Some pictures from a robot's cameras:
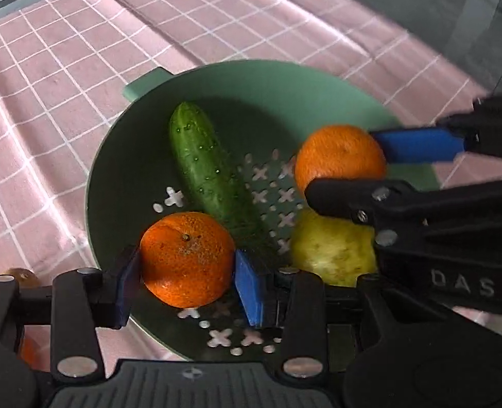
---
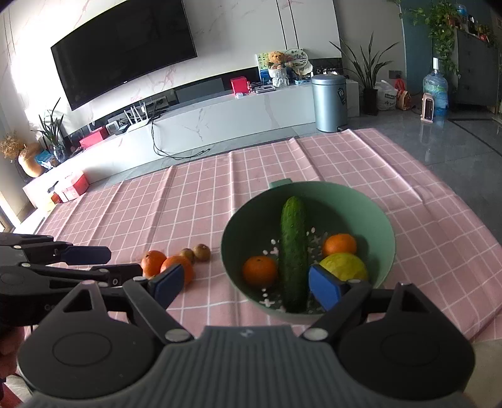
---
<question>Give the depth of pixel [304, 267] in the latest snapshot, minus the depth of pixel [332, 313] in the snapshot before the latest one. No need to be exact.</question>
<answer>16cm.</answer>
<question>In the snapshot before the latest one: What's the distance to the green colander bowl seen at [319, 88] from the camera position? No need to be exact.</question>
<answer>25cm.</answer>
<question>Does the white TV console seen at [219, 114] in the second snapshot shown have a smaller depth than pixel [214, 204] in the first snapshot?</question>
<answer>No.</answer>
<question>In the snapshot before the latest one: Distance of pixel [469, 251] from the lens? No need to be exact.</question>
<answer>9cm.</answer>
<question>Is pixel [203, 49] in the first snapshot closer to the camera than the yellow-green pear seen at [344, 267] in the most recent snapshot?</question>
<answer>No.</answer>
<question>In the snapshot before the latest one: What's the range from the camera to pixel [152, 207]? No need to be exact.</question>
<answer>25cm.</answer>
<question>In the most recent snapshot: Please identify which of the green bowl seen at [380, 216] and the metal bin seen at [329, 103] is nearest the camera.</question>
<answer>The green bowl.</answer>
